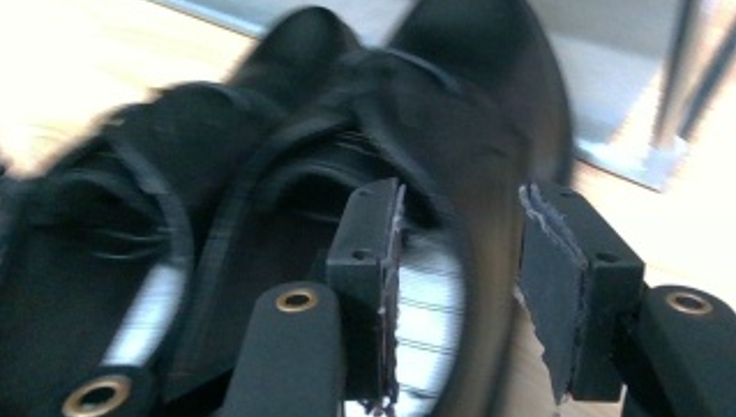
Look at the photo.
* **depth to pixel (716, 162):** 0.22 meters
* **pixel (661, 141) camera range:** 0.20 meters
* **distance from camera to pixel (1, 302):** 0.18 meters
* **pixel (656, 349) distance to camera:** 0.06 meters
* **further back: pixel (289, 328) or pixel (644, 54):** pixel (644, 54)
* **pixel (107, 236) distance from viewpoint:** 0.19 meters
